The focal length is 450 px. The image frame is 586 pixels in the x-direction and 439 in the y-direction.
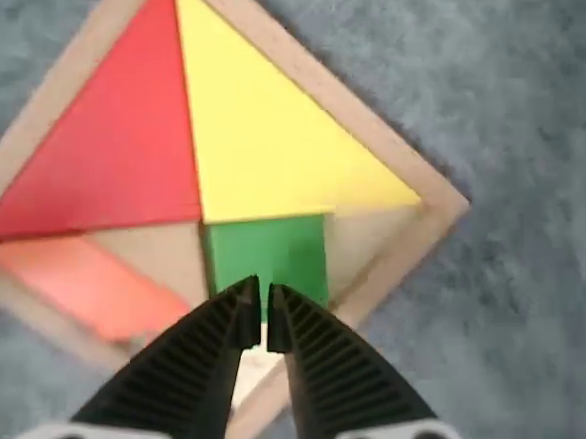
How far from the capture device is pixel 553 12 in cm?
14.1

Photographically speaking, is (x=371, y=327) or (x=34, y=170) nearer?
(x=34, y=170)

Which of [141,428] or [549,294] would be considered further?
[549,294]

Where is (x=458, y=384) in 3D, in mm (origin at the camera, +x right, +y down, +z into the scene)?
(60, 60, 167)

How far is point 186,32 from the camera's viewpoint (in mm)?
125

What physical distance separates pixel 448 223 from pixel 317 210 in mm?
42

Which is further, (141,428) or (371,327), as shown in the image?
(371,327)

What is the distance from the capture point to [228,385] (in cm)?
10.2

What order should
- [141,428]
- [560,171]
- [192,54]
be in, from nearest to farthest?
[141,428] → [192,54] → [560,171]

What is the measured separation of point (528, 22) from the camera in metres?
0.141

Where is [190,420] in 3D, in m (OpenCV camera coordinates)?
(-0.018, 0.035, 0.079)

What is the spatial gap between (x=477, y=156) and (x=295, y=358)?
0.094 metres

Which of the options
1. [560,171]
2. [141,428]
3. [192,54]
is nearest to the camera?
[141,428]

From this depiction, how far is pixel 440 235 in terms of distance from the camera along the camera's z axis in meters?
0.146

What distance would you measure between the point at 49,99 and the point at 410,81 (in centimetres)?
10.9

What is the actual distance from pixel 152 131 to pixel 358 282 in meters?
0.080

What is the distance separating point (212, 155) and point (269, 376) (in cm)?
7.7

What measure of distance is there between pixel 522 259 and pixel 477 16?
81 mm

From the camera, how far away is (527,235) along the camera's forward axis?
0.155m

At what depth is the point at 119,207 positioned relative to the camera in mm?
133

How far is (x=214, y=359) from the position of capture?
0.096 meters

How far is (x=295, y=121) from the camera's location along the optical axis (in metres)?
0.133

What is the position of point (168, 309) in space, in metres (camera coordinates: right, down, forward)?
(-0.039, 0.028, 0.141)
